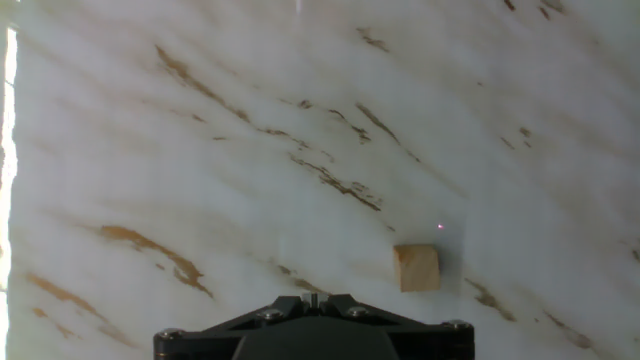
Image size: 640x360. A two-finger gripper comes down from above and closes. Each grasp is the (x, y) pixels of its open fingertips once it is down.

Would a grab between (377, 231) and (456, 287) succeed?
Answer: No

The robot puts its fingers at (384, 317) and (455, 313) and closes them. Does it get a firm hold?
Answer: No

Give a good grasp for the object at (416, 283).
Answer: [[376, 274], [456, 261]]

